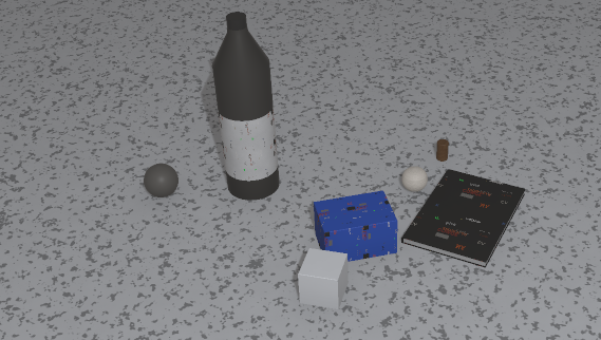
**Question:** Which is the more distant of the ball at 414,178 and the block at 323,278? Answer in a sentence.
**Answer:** Checking the ball at 414,178 against the block at 323,278, the farther from the camera turns out to be the ball.

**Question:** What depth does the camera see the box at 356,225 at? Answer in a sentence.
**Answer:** The estimated depth of the box at 356,225 from the camera is 1.27 m.

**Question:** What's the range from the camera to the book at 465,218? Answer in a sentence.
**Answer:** From where the picture was taken, the book at 465,218 is about 1.36 m away.

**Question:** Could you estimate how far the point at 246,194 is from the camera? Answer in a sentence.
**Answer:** In camera coordinates, the point at 246,194 has a depth of 1.44 m.

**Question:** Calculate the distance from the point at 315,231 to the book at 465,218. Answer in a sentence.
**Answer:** The distance separating the point at 315,231 and the book at 465,218 is roughly 0.24 m.

